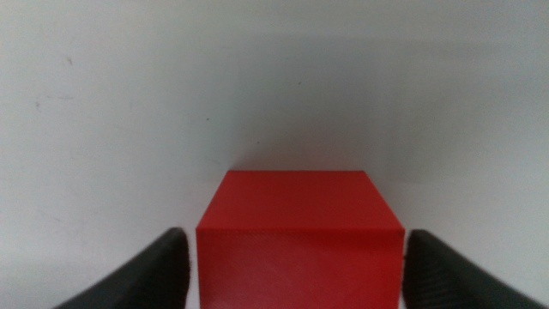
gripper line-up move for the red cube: Right 0.00 m / up 0.02 m.
